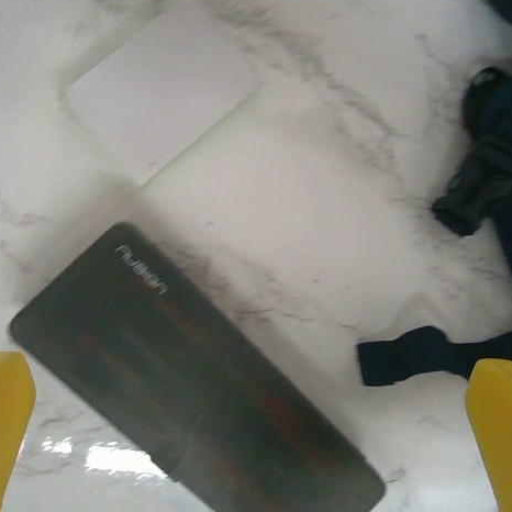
**Question:** Can you estimate how wide the whitish block actually is?
**Answer:** 5.2 cm

**Question:** Could you tell me how long the whitish block is in the real world?
**Answer:** 7.5 cm

**Question:** How far is the whitish block from where the picture was taken?
**Answer:** 19.8 cm

